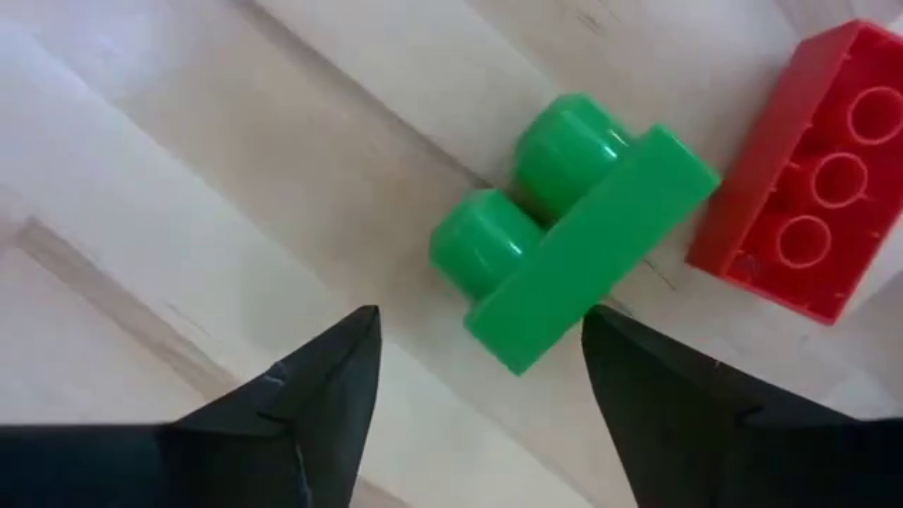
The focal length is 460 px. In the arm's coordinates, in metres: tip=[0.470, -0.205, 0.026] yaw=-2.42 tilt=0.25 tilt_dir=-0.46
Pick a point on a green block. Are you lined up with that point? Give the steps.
Green block: pixel (573, 232)
Where the gripper would land: (492, 326)
Offset right in the image: about 0.018 m
Offset up in the image: about 0.023 m
Image right, in the arm's axes = (cos(yaw), sin(yaw)) = (cos(-2.42), sin(-2.42)) = (-0.751, -0.661)
Image up, in the arm's axes = (-sin(yaw), cos(yaw)) = (0.661, -0.751)
Move = offset right * image right + offset up * image up = 0.018 * (-0.751, -0.661) + 0.023 * (0.661, -0.751) = (0.002, -0.029) m
New position = tip + move = (0.470, -0.205) + (0.002, -0.029) = (0.472, -0.234) m
Distance to move = sqrt(0.002^2 + (-0.029)^2) = 0.029 m
Lined up (within 0.02 m)? 0.029 >= 0.02, so no
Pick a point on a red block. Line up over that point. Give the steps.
Red block: pixel (804, 212)
Where the gripper would land: (492, 326)
Offset right in the image: about 0.074 m
Offset up in the image: about 0.028 m
Image right, in the arm's axes = (cos(yaw), sin(yaw)) = (cos(-2.42), sin(-2.42)) = (-0.751, -0.661)
Image up, in the arm's axes = (-sin(yaw), cos(yaw)) = (0.661, -0.751)
Move = offset right * image right + offset up * image up = 0.074 * (-0.751, -0.661) + 0.028 * (0.661, -0.751) = (-0.037, -0.070) m
New position = tip + move = (0.470, -0.205) + (-0.037, -0.070) = (0.433, -0.275) m
Distance to move = sqrt((-0.037)^2 + (-0.070)^2) = 0.079 m
Lined up to begin with (within 0.02 m)? 0.079 >= 0.02, so no
